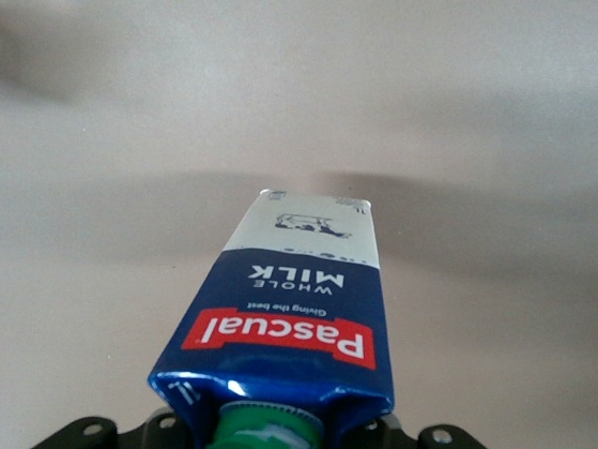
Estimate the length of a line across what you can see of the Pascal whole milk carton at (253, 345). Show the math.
True size ~ 6.6 cm
Edges: (167, 345), (387, 345)
Size in pixels = 387 - 167 = 220 px
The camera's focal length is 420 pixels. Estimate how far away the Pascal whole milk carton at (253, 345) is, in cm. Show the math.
Distance from the camera = focal length * true size / size in pixels = 420 * 6.6 / 220 = 12.6 cm
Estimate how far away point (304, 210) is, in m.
0.224
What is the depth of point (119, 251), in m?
0.447
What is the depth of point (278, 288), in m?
0.150
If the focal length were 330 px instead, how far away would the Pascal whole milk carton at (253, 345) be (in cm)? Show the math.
Distance from the camera = focal length * true size / size in pixels = 330 * 6.6 / 220 = 9.9 cm
